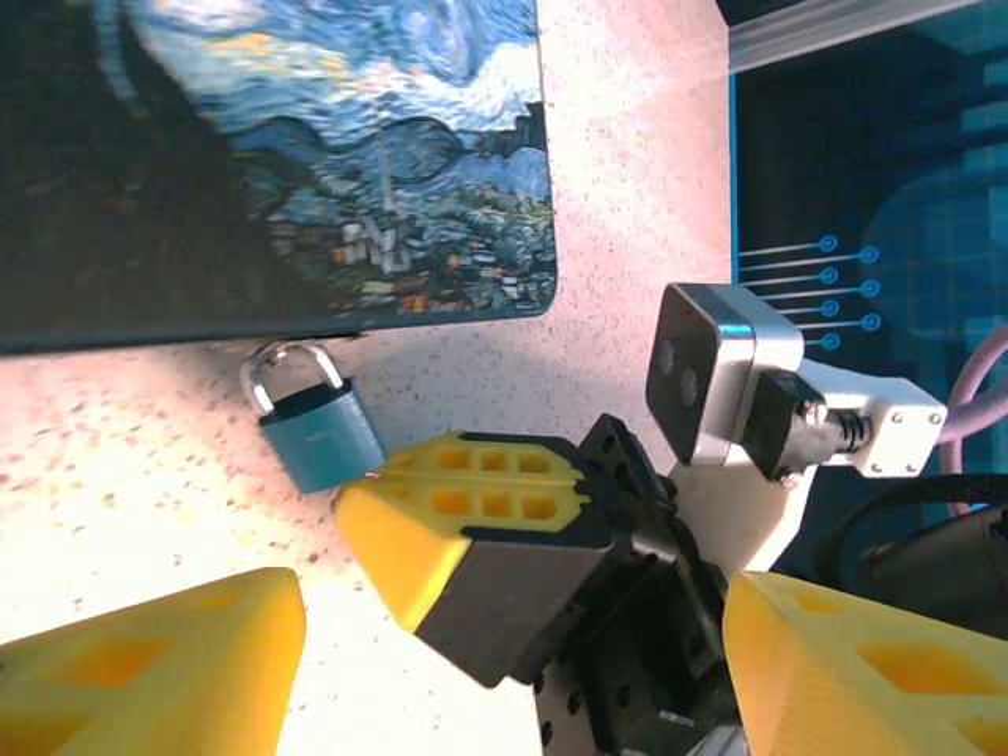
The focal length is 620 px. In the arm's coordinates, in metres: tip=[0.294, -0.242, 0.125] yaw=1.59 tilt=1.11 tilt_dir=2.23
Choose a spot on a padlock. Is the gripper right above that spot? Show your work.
Padlock: at (323, 438)
Going straight down, the gripper lands at: (133, 533)
Gap right in the image ≈ 0.019 m
Gap up in the image ≈ 0.025 m
Image right, in the arm's axes = (cos(yaw), sin(yaw)) = (cos(1.59), sin(1.59)) = (-0.019, 1.000)
Image up, in the arm's axes = (-sin(yaw), cos(yaw)) = (-1.000, -0.019)
Move = gap right × image right + gap up × image up = 0.019 × (-0.019, 1.000) + 0.025 × (-1.000, -0.019) = (-0.025, 0.019) m
Target = tip + move = (0.294, -0.242) + (-0.025, 0.019) = (0.269, -0.223) m
Length of the move = √((-0.025)² + 0.019²) = 0.031 m
Lined up (within 0.02 m)? 0.031 ≥ 0.02, so no
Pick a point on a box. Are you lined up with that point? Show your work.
Box: at (284, 158)
Going straight down, the gripper lands at: (133, 533)
Gap right in the image ≈ -0.016 m, after correcting for the viewing angle (in raw pixels, the point is right of the landing spot)
Gap up in the image ≈ 0.074 m
Image right, in the arm's axes = (cos(yaw), sin(yaw)) = (cos(1.59), sin(1.59)) = (-0.019, 1.000)
Image up, in the arm's axes = (-sin(yaw), cos(yaw)) = (-1.000, -0.019)
Move = gap right × image right + gap up × image up = -0.016 × (-0.019, 1.000) + 0.074 × (-1.000, -0.019) = (-0.074, -0.017) m
Target = tip + move = (0.294, -0.242) + (-0.074, -0.017) = (0.220, -0.259) m
Length of the move = √((-0.074)² + (-0.017)²) = 0.076 m
Lined up (within 0.02 m)? 0.076 ≥ 0.02, so no
